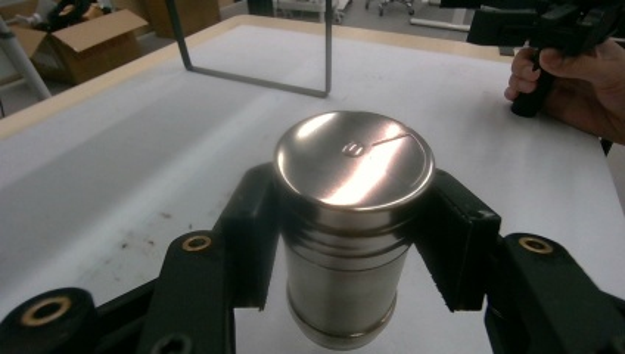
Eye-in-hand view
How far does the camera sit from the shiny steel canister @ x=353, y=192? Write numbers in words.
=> Six centimetres
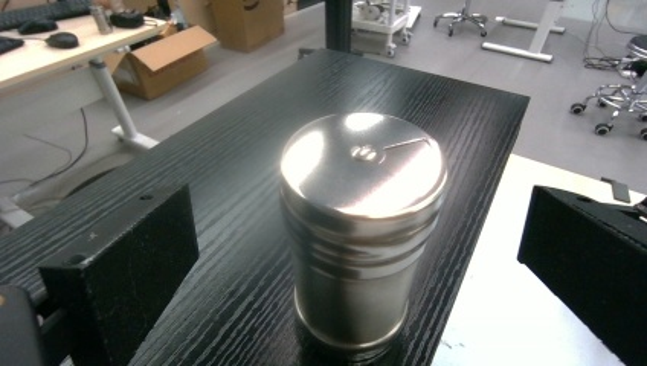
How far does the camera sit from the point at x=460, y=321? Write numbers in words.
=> Thirty-five centimetres
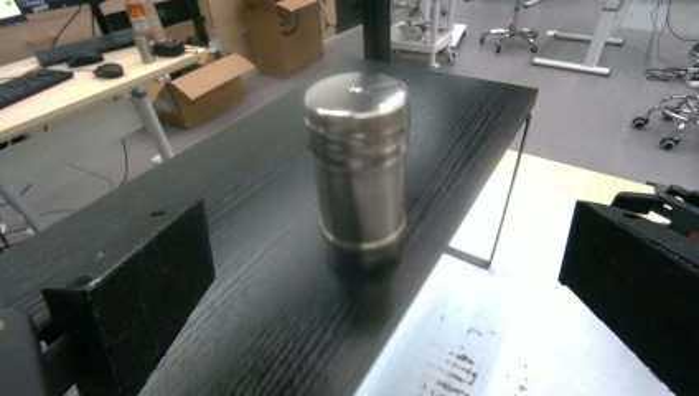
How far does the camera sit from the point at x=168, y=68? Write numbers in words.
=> One hundred seventeen centimetres
